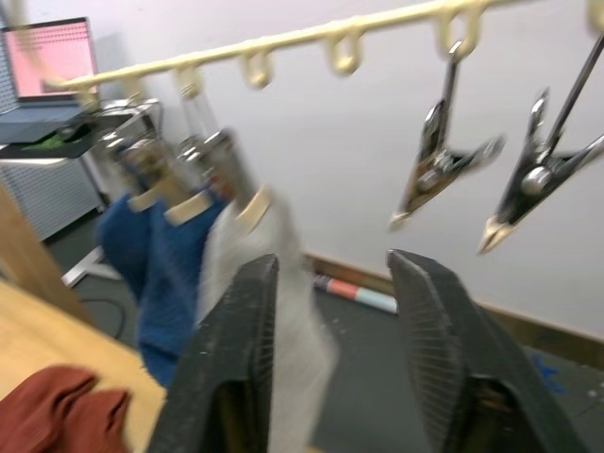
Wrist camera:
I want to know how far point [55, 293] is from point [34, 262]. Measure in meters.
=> about 0.056 m
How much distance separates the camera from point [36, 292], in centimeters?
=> about 48.4 cm
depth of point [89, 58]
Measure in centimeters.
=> about 101.1 cm
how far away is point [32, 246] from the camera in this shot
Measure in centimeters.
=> about 47.0 cm
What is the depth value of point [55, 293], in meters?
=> about 0.507 m
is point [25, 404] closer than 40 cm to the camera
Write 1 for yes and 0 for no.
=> 1
